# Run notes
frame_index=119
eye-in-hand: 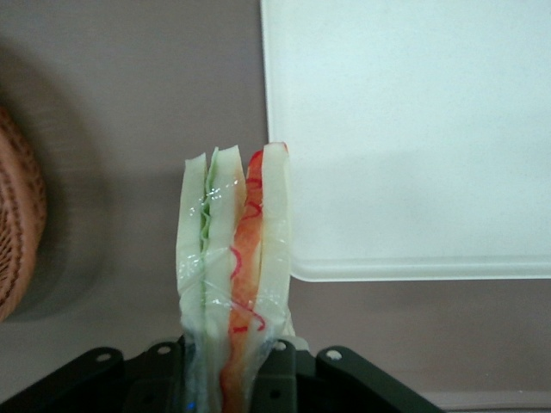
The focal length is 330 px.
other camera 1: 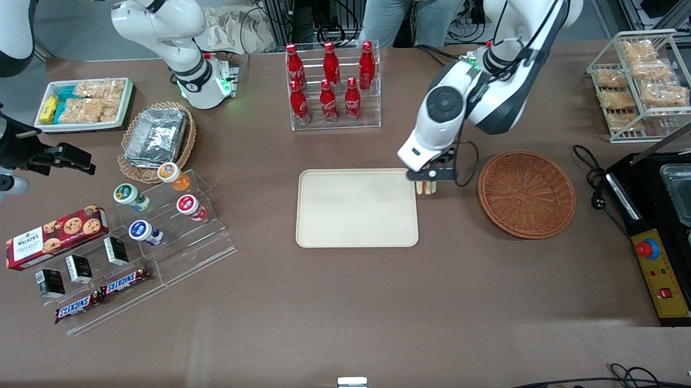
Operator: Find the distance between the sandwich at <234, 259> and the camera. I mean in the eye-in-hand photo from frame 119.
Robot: 13.6cm.
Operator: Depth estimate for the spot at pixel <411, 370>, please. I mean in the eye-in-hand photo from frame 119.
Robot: 35.1cm.
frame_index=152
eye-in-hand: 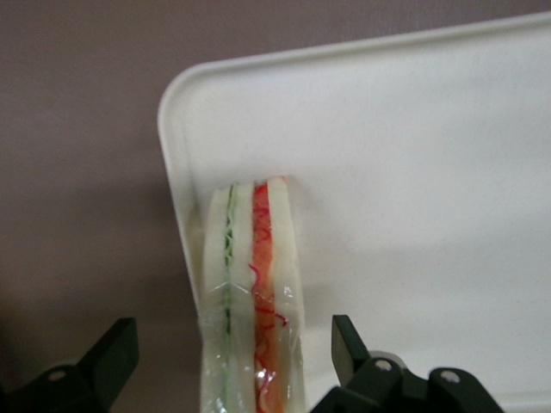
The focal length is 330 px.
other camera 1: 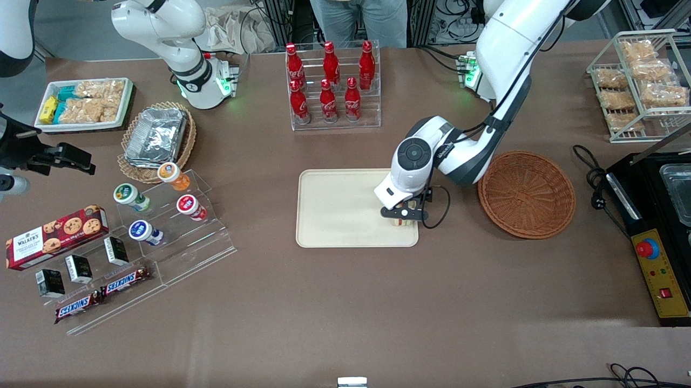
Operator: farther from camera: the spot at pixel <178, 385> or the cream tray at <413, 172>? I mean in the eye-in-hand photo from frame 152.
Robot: The spot at pixel <178, 385>.
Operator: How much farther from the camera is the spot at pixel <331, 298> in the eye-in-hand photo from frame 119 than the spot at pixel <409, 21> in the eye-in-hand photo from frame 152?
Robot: 14.5cm.
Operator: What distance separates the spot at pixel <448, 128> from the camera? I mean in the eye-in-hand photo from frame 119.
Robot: 27.5cm.
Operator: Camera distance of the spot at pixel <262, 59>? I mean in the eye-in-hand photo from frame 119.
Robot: 27.1cm.
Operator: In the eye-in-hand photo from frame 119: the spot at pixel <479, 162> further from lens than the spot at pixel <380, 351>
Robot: No.
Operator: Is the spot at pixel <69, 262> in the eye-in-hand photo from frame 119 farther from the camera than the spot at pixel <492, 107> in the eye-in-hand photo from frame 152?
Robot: Yes.
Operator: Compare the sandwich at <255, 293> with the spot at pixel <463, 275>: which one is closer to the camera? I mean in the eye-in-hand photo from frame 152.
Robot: The sandwich at <255, 293>.
